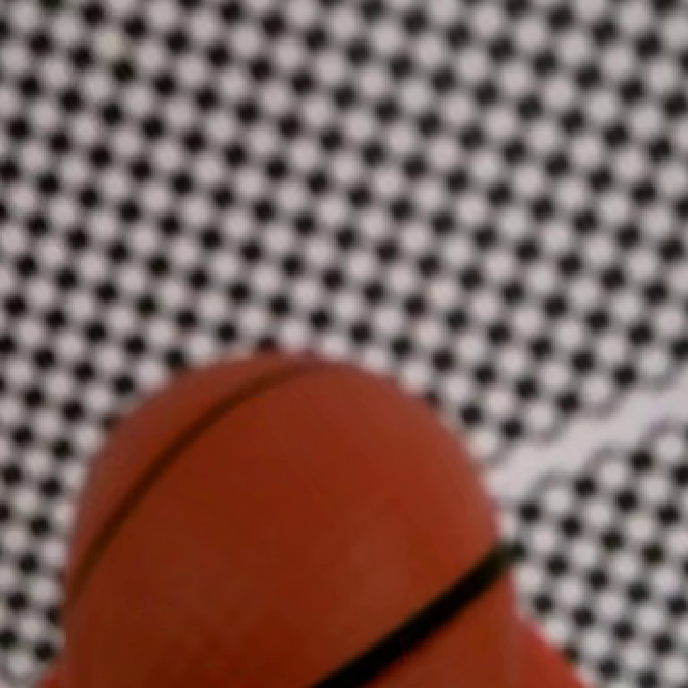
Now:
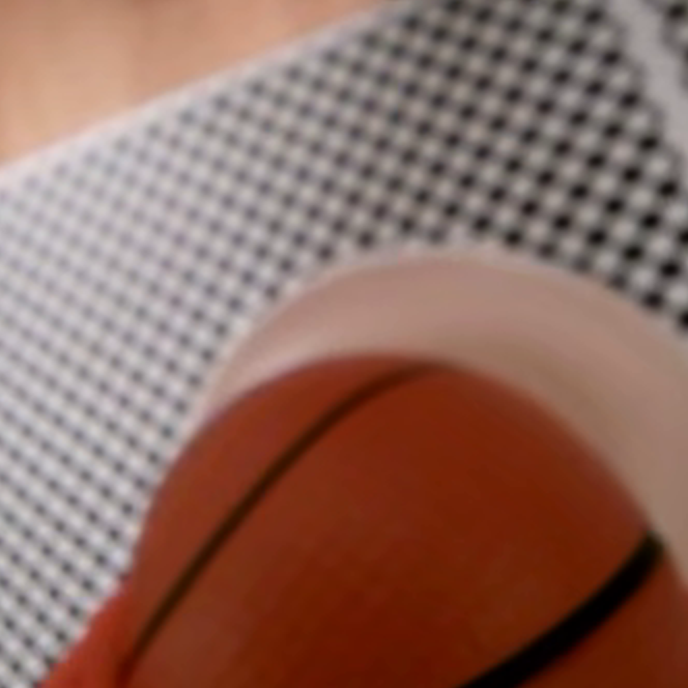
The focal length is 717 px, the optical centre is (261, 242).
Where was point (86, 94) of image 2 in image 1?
out of view
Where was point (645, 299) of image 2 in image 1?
out of view
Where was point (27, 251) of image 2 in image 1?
out of view
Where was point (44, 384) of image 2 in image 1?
out of view
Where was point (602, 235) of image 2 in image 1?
out of view
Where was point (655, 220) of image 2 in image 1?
out of view
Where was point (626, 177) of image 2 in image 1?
out of view
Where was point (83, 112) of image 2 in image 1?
out of view
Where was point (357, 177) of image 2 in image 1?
out of view
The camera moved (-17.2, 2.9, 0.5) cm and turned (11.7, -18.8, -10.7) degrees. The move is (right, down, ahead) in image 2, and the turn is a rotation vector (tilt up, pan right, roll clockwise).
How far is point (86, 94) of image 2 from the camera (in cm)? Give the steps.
Match in image 1: out of view, so can't triangulate
Depth ≈ 88.5 cm
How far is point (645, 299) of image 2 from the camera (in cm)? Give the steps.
Match in image 1: out of view, so can't triangulate
Depth ≈ 18.3 cm
